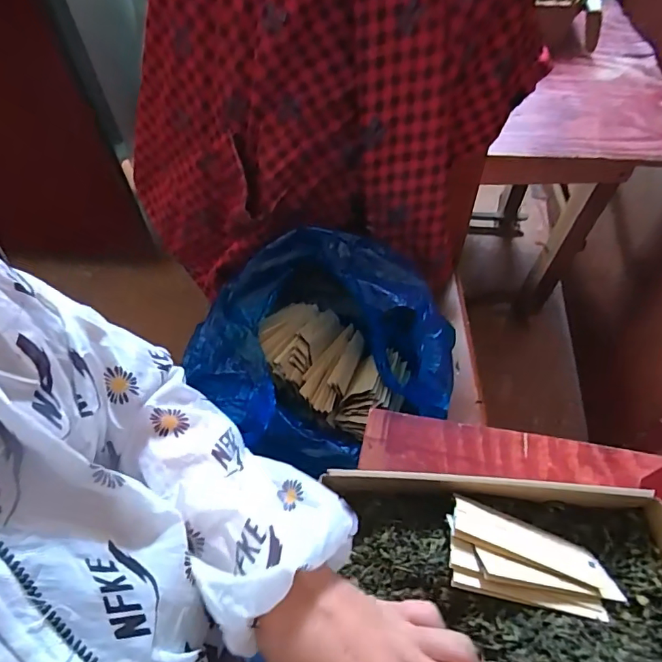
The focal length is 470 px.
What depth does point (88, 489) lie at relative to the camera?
0.737ft

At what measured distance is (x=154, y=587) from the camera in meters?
0.232

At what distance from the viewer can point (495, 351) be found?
50.17 inches

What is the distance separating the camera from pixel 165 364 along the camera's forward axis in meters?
0.360

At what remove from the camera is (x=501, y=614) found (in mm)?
326

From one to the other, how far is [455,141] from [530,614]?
1.796ft

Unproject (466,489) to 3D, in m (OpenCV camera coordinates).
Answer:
(0.114, 0.134, 0.393)

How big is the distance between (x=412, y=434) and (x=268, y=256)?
0.305 m

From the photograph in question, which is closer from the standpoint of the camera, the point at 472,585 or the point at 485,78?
the point at 472,585

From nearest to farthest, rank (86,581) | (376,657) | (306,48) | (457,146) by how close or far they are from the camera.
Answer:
1. (86,581)
2. (376,657)
3. (306,48)
4. (457,146)

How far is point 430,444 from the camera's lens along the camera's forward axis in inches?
18.84

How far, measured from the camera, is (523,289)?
1258 millimetres

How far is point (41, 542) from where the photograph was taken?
0.652 ft

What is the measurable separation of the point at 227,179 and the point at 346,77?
8.26 inches

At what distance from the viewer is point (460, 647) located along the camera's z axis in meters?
0.270

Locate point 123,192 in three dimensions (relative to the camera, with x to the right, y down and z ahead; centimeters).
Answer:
(-54.9, -36.2, 124.7)

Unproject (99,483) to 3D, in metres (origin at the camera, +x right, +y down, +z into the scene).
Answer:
(-0.113, 0.075, 0.225)

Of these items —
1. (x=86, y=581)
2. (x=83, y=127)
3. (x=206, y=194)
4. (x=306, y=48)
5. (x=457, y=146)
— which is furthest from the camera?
(x=83, y=127)

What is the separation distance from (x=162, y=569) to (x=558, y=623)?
0.268m

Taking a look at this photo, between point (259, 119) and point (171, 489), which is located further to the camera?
point (259, 119)

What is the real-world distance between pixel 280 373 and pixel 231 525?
34.8 centimetres

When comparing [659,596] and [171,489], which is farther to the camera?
[659,596]

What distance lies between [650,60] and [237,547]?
1.207 m
